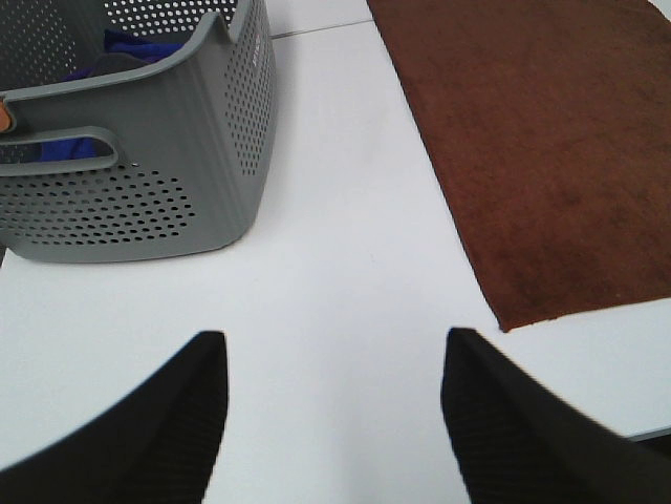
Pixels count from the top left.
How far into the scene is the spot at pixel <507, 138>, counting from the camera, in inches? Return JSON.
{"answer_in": 20.4}
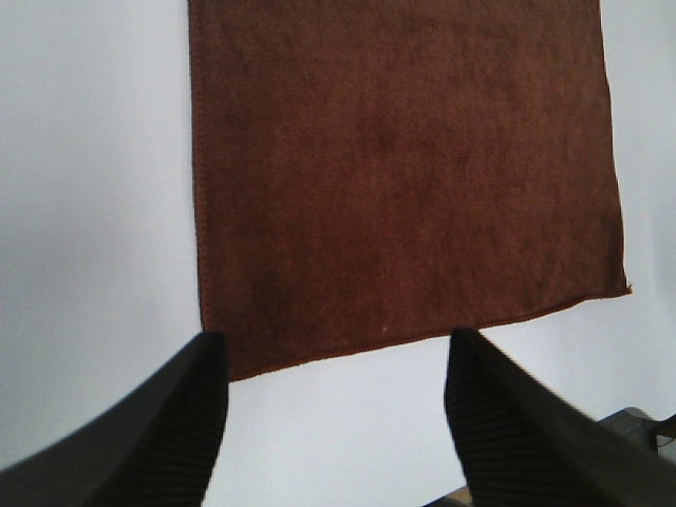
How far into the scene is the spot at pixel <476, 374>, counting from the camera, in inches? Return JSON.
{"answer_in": 3.9}
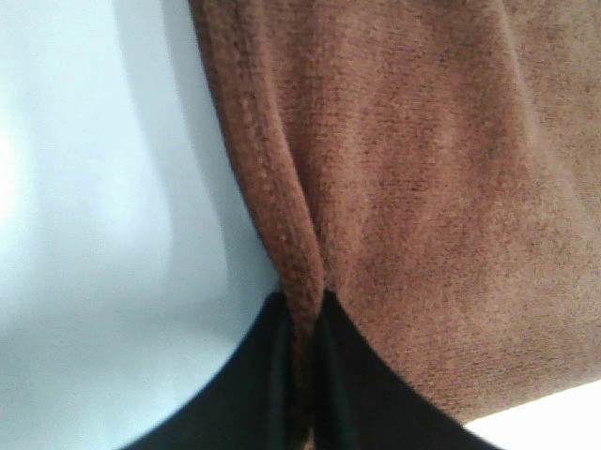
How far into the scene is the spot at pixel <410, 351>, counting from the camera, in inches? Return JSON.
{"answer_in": 5.3}
